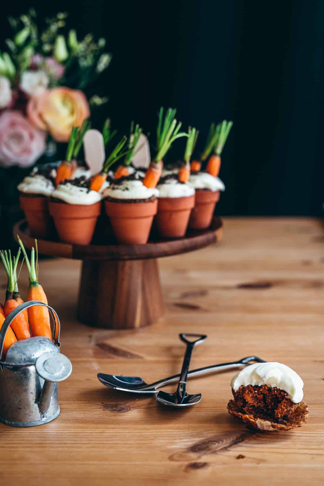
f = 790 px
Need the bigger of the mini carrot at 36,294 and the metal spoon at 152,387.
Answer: the metal spoon
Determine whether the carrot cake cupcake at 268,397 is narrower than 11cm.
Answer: yes
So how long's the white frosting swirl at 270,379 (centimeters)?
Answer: 5.7cm
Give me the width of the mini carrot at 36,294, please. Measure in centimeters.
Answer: 1.7cm
